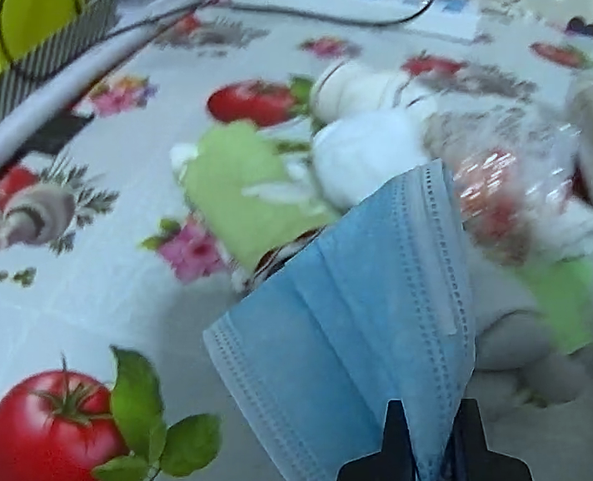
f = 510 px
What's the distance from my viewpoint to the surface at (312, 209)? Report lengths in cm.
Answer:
22.0 centimetres
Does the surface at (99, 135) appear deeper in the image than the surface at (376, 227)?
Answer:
yes
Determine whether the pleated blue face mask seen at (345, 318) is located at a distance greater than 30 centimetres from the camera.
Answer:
no
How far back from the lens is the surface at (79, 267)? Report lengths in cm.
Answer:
23.8 centimetres
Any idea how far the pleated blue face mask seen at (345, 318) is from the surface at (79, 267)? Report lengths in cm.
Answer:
16.5 centimetres
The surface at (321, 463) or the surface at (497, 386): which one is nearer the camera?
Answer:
the surface at (321, 463)
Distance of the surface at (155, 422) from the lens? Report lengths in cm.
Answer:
18.2 centimetres
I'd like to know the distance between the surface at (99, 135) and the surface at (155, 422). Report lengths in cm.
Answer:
21.0 centimetres
